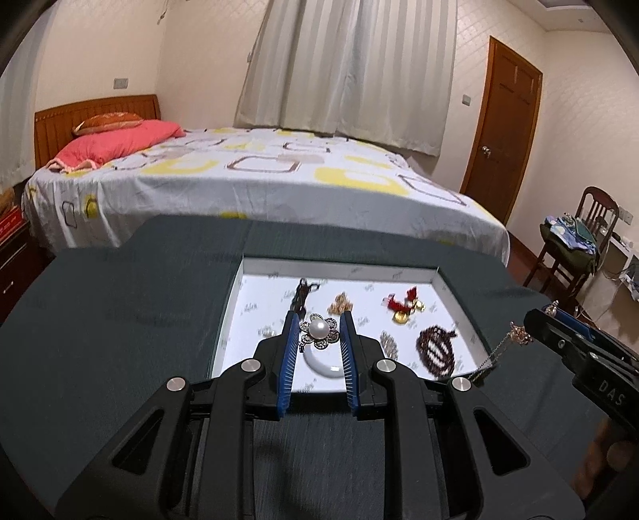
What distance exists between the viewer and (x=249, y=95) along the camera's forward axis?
1546 millimetres

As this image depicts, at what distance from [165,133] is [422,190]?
145.0 centimetres

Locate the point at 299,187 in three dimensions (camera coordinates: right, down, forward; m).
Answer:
(-0.048, -0.172, 0.577)

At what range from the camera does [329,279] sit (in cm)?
38.3

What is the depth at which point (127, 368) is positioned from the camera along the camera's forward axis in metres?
0.19

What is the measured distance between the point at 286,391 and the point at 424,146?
2.13 metres

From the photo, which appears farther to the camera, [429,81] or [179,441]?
[429,81]

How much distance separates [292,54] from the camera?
4.484 feet

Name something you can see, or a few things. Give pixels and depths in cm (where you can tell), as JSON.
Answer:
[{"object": "white-lined tray", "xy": [233, 304], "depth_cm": 30.1}, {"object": "dark cloth table", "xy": [99, 340]}]

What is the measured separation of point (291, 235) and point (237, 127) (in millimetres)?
1663

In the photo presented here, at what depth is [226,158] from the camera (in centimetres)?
77.6

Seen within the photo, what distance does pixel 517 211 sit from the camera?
207.7 cm

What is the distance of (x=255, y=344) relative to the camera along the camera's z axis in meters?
0.27

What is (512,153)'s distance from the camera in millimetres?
1764

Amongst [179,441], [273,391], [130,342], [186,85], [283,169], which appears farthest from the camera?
[186,85]

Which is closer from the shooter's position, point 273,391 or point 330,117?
point 273,391

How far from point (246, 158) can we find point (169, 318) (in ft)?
2.20

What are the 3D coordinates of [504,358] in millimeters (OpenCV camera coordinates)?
(280, 151, 274)
